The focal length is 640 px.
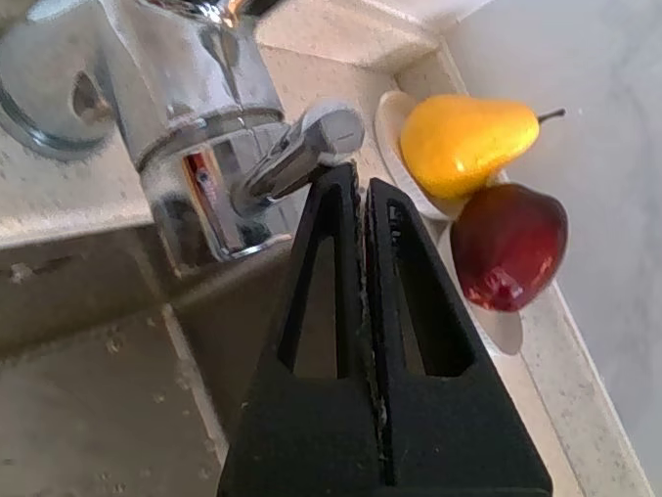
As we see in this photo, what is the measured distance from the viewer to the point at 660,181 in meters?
0.48

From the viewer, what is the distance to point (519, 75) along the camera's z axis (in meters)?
0.52

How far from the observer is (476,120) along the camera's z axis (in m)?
0.46

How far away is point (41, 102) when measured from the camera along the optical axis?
20.6 cm

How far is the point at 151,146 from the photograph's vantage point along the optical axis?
0.18m

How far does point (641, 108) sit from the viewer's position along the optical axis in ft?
1.57

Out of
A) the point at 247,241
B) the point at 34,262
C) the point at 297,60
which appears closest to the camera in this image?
the point at 247,241

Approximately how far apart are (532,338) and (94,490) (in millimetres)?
346

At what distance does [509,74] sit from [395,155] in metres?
0.14

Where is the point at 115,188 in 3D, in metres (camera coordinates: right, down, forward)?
(-0.078, -0.022, 0.227)

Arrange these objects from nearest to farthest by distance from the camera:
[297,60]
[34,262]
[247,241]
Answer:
[247,241], [34,262], [297,60]

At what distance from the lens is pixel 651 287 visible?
48.9 cm

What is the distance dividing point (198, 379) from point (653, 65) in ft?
1.41

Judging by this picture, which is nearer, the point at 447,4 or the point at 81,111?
the point at 81,111

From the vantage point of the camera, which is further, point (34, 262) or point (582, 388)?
point (582, 388)

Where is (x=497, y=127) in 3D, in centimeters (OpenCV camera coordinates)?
(11.9, -8.7, 45.8)

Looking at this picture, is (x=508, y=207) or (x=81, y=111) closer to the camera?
(x=81, y=111)

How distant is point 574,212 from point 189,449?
1.172 feet

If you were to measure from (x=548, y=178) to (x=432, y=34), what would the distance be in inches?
5.96

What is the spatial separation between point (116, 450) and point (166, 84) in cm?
34.7

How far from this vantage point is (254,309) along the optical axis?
506 millimetres

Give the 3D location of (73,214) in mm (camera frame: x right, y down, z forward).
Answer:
(-87, -11, 209)

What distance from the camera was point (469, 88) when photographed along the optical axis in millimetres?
538
